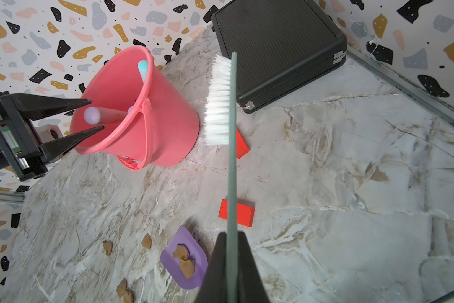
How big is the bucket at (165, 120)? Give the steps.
True span: about 22.7 cm
Edges: (94, 76), (163, 166)
Span in the image = sqrt((163 - 94)^2 + (166 - 76)^2) = 113 px
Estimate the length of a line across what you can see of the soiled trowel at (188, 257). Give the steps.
True span: about 7.2 cm
Edges: (169, 272), (201, 248)
Span in the image = sqrt((201 - 169)^2 + (272 - 248)^2) = 40 px
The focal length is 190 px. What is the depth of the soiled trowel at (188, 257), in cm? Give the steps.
Depth = focal length * true span / span in the image = 190 * 7.2 / 40 = 34.2 cm
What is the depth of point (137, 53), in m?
0.36
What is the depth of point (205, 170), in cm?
39.7
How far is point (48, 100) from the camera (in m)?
0.24
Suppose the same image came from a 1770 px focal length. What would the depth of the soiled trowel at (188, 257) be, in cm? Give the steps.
Depth = focal length * true span / span in the image = 1770 * 7.2 / 40 = 318.6 cm
